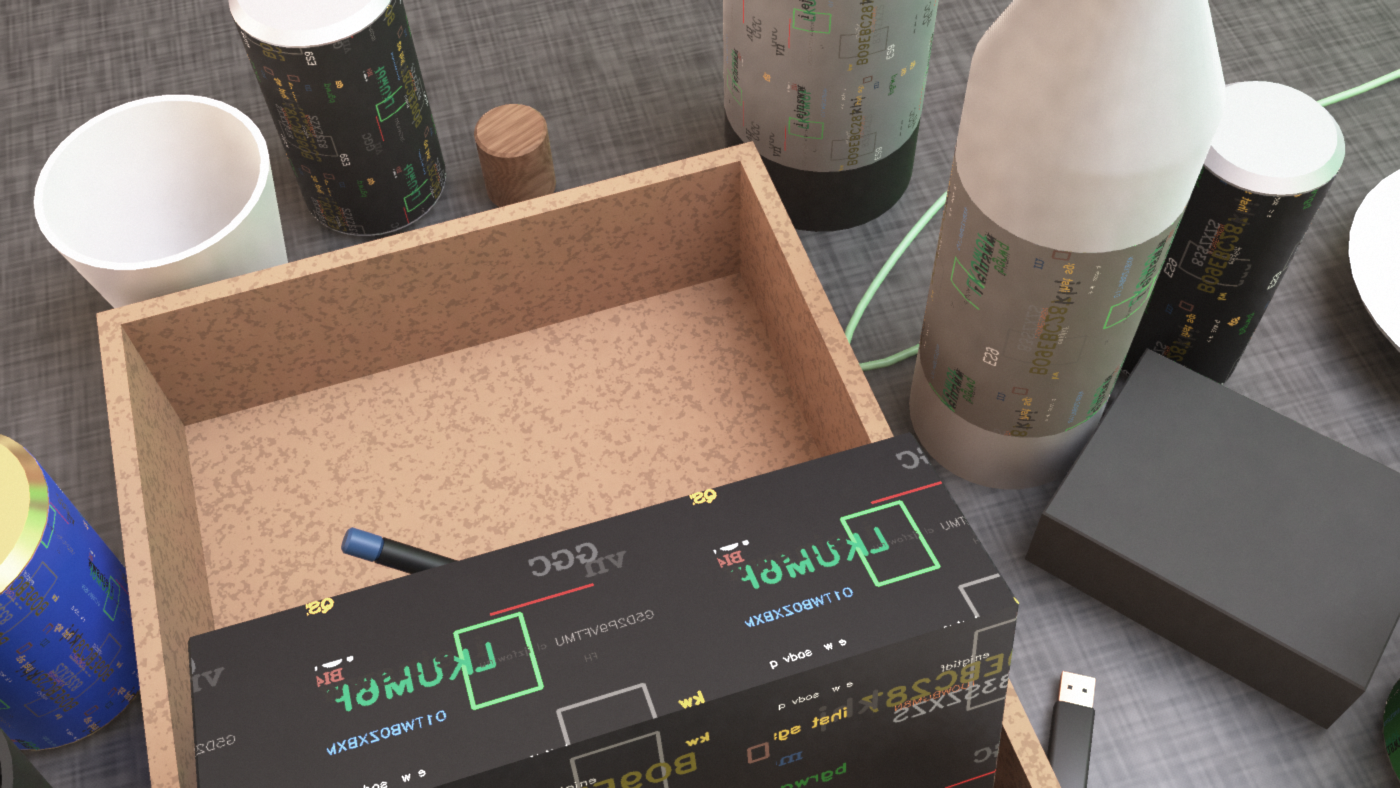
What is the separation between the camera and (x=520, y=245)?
56.1 cm

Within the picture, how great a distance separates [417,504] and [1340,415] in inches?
14.83

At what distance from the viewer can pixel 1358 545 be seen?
1.650ft

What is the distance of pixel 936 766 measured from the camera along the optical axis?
1.206 ft

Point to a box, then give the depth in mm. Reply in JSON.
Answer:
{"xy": [1233, 537], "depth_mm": 506}

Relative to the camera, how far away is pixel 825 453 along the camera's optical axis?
561 millimetres

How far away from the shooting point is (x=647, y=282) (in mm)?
606

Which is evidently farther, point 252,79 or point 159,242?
point 252,79

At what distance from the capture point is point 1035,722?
0.51 meters

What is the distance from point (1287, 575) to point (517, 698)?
305mm

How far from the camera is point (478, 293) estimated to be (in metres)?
0.58

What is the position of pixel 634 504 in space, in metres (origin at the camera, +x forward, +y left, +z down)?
(0.560, 0.026, 0.044)

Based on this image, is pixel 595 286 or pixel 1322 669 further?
pixel 595 286

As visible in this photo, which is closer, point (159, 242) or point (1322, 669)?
point (1322, 669)

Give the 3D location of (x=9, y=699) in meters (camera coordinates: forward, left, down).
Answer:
(0.471, 0.231, 0.102)

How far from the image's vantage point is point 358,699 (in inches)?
12.73

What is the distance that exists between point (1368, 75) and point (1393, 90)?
14mm

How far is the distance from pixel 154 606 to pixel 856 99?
1.064 ft

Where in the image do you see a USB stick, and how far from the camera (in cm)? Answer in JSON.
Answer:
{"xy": [1072, 730], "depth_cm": 50.0}
